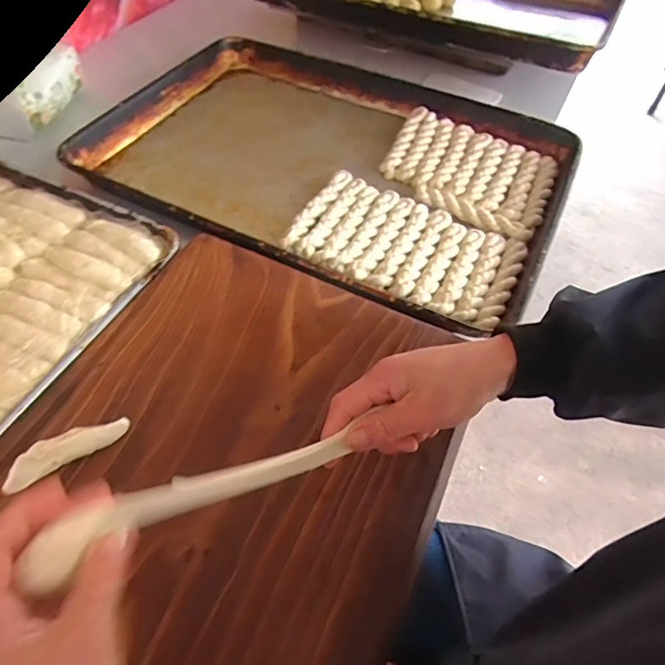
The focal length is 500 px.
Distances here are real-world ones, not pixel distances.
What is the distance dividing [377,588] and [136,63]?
106.1 cm

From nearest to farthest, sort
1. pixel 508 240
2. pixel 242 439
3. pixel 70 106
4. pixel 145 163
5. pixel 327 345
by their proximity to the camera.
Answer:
1. pixel 242 439
2. pixel 327 345
3. pixel 508 240
4. pixel 145 163
5. pixel 70 106

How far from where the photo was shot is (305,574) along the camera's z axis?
0.351 meters

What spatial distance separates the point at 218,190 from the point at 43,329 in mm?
306

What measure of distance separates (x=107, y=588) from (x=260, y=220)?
0.478m

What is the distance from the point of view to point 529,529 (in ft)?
3.876

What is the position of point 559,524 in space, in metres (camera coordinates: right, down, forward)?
(0.533, 0.451, 1.170)

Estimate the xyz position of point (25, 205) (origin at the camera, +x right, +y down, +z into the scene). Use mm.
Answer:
(-362, -150, 589)

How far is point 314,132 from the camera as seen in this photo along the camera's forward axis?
2.556 feet

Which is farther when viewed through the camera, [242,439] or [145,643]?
[242,439]

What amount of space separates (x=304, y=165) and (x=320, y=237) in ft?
0.607

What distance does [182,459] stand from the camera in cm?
40.5

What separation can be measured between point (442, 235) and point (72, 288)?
0.420 meters

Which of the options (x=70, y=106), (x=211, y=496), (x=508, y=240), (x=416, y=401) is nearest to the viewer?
(x=211, y=496)

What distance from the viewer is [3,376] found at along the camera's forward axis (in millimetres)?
445

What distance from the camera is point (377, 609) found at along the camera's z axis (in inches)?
13.80

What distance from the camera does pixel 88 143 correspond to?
67.6 cm

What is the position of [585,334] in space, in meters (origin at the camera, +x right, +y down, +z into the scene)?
(0.162, 0.001, 0.318)

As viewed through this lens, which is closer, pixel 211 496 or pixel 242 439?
pixel 211 496

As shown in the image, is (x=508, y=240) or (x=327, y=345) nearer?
(x=327, y=345)

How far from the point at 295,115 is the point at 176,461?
612mm

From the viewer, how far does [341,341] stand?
47.5 centimetres

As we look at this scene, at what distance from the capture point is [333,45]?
3.277 ft
